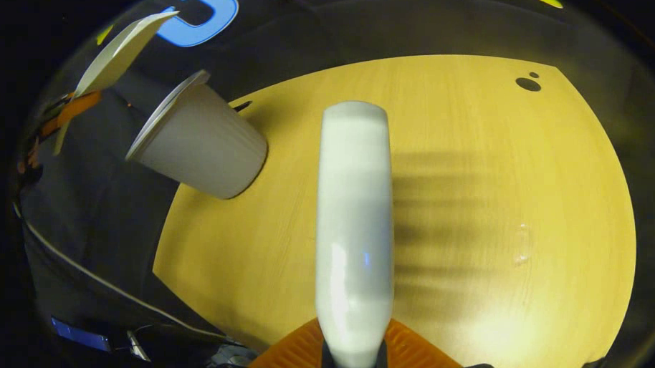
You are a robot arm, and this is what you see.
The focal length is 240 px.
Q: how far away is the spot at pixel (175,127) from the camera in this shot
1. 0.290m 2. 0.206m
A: 1.
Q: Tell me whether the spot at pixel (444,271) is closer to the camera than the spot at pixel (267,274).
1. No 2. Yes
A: 2.
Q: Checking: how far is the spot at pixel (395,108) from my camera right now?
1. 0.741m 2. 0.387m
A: 2.
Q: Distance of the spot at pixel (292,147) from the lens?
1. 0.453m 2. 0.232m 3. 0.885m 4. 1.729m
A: 1.
